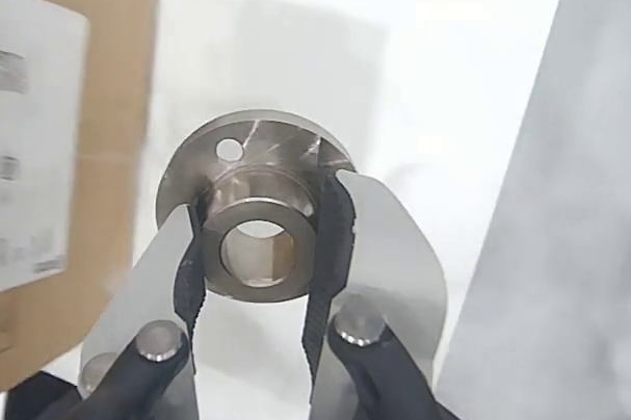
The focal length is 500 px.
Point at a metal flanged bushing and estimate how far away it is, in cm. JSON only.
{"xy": [253, 173], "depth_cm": 13.3}
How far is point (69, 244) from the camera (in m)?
0.262
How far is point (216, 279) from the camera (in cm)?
13.9
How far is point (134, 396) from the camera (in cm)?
7.7
